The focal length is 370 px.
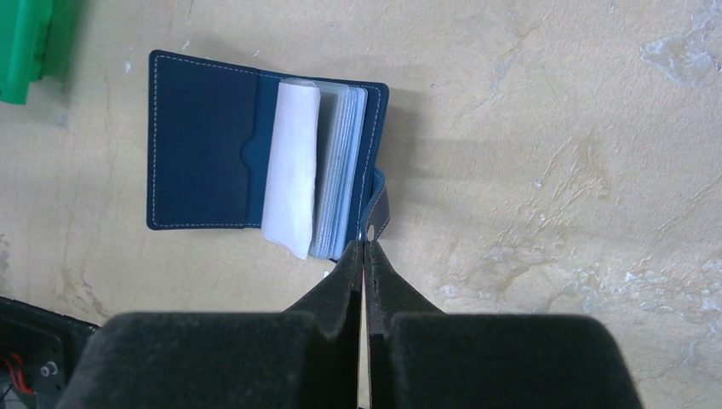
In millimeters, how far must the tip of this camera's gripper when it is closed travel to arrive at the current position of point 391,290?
58

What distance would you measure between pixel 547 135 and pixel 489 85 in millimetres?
41

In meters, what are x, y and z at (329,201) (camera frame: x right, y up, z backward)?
(-0.021, 0.005, -0.197)

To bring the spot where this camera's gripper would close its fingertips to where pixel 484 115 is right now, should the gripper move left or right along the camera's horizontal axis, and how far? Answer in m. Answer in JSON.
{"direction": "right", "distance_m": 0.066}

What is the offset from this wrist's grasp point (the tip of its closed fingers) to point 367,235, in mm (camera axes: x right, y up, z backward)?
(1, 5, -10)

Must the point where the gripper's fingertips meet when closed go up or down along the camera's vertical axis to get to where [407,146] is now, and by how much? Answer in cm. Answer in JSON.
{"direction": "up", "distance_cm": 5.3}

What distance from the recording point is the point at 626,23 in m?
0.18

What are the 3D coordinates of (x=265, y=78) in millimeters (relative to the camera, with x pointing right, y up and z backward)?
(-63, 80, -225)

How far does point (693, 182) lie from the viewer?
0.18 metres

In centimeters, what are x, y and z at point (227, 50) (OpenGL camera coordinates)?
(-9.3, 10.6, -24.3)

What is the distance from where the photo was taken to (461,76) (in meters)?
0.20

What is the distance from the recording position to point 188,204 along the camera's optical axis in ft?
0.74

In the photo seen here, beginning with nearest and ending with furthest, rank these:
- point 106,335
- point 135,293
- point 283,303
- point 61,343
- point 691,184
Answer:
point 106,335 < point 691,184 < point 283,303 < point 135,293 < point 61,343

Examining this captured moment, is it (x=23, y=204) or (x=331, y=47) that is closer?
(x=331, y=47)

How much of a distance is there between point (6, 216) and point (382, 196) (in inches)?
14.69

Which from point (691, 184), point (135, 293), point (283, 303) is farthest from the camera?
point (135, 293)

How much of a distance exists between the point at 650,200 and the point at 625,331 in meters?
0.07

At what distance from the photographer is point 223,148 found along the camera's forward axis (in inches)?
8.90

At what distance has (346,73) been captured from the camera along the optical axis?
223 millimetres

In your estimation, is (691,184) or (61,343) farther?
(61,343)

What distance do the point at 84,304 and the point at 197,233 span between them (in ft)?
0.51

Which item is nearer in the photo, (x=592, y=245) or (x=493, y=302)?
(x=592, y=245)

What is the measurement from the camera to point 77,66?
0.28 meters

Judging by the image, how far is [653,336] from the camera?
20.2 centimetres

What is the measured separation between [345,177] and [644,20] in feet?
0.54

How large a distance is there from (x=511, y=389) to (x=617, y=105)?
205mm

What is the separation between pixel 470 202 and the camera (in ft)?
0.71
